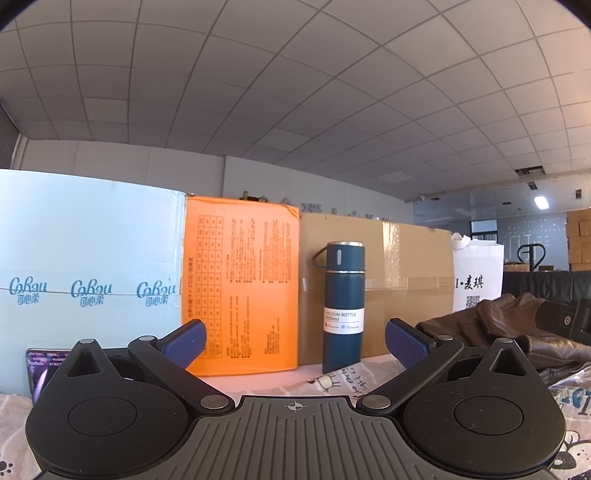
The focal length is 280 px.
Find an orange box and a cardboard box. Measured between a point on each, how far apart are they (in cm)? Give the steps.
Orange box: at (240, 281), depth ≈ 43.2 cm
Cardboard box: at (406, 281), depth ≈ 55.8 cm
Offset across the image ≈ 32.6 cm
Depth offset = 55.8 − 43.2 = 12.6 cm
Distance = √(offset across the image² + depth offset²) = √(32.6² + 12.6²) = 35.0 cm
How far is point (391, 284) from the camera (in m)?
0.544
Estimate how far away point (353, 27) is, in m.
1.502
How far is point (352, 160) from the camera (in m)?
4.082
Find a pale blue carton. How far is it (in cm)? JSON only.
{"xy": [89, 266], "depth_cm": 25.8}
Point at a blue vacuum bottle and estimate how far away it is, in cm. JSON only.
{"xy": [344, 307], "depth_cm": 42.2}
